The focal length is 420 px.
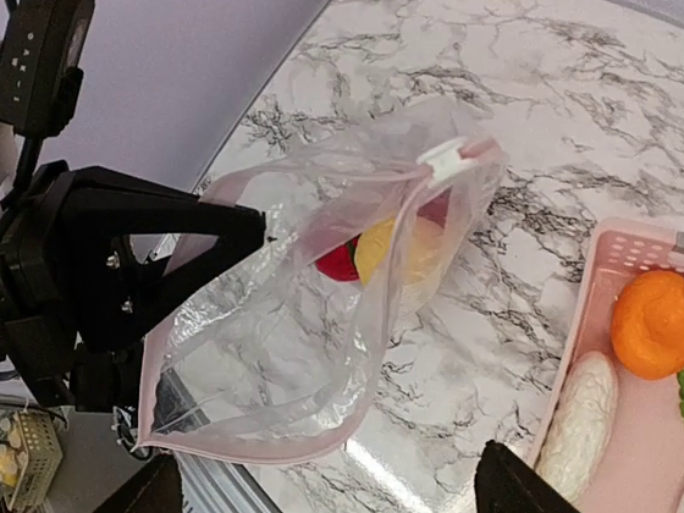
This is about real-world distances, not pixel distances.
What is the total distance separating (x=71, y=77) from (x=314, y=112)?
1.441ft

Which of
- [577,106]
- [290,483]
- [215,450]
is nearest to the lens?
[215,450]

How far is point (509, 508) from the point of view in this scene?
7.4 cm

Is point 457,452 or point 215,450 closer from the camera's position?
point 215,450

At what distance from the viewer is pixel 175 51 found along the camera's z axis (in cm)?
53.6

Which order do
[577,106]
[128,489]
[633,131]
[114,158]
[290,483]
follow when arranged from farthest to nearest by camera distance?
[114,158]
[290,483]
[577,106]
[633,131]
[128,489]

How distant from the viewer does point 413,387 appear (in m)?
0.378

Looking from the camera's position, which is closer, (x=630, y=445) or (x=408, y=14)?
(x=630, y=445)

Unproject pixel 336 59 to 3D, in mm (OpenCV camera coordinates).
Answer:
(-5, -275, 546)

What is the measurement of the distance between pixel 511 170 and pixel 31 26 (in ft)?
1.303

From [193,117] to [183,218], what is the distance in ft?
1.755

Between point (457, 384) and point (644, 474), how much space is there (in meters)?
0.192

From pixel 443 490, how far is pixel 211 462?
0.286 m

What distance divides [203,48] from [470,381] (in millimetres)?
577

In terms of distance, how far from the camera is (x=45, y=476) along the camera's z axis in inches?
23.89

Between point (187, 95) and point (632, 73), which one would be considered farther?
point (187, 95)

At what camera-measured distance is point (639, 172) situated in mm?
324

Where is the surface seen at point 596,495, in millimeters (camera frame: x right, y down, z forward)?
(216, 197, 269)

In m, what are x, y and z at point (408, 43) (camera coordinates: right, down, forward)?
(0.088, -0.274, 0.494)

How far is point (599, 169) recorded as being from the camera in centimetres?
34.5

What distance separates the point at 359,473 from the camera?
37.6 cm

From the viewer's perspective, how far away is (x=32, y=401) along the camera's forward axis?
61.6cm

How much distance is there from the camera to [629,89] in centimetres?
34.3
